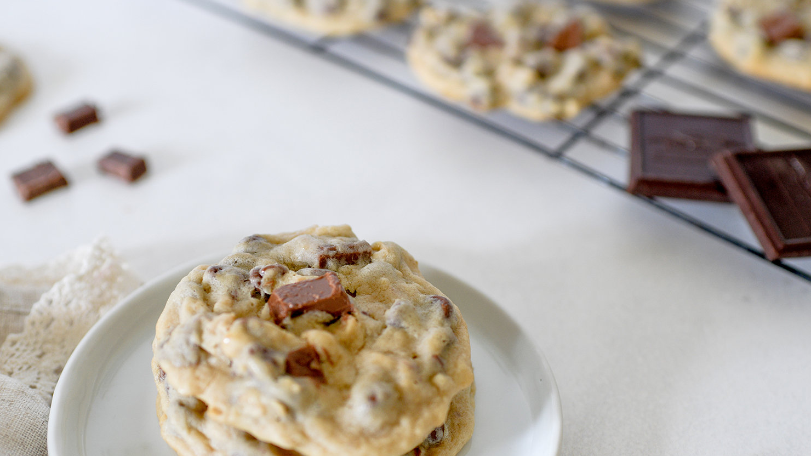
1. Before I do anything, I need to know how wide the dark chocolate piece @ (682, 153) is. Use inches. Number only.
2.0
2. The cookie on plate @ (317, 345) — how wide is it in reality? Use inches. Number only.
3.6
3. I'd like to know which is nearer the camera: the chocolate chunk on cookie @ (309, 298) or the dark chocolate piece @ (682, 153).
chocolate chunk on cookie
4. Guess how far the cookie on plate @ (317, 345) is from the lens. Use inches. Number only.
11.5
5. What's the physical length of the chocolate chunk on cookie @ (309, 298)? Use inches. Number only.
0.9
